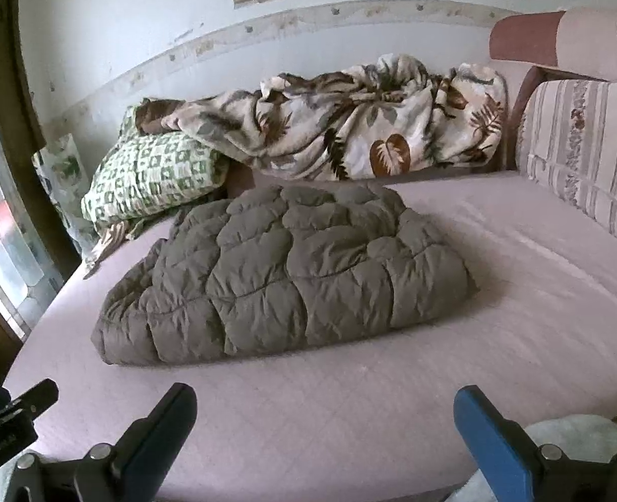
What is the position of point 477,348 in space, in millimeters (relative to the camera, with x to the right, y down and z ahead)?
(210, 116, 333)

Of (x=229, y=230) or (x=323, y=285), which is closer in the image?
(x=323, y=285)

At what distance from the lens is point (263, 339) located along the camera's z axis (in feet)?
1.145

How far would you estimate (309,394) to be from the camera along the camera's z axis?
1.073ft

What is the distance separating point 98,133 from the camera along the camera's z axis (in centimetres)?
101.6

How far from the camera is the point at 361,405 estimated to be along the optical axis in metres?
0.301

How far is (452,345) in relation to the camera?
1.117 feet

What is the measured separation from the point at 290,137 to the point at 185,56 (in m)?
0.568

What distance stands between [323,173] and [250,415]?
0.648m

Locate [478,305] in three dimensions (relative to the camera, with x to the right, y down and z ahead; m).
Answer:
(0.245, 0.073, 0.395)

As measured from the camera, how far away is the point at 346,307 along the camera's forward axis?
1.087ft

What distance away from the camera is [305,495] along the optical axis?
0.770 feet

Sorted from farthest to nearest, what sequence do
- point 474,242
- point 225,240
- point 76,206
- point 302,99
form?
point 76,206, point 302,99, point 474,242, point 225,240

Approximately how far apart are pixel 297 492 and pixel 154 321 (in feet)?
0.855

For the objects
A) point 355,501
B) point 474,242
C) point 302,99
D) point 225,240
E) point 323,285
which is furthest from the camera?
point 302,99

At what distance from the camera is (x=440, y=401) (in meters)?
0.283

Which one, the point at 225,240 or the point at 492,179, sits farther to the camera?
the point at 492,179

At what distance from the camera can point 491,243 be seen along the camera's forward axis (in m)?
0.506

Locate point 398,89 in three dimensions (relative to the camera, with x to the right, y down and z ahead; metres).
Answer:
(0.269, -0.513, 0.849)

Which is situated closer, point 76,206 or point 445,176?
point 445,176

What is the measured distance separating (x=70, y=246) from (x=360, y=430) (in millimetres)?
1338

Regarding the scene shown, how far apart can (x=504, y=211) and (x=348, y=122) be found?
0.454m

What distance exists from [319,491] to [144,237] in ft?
2.697
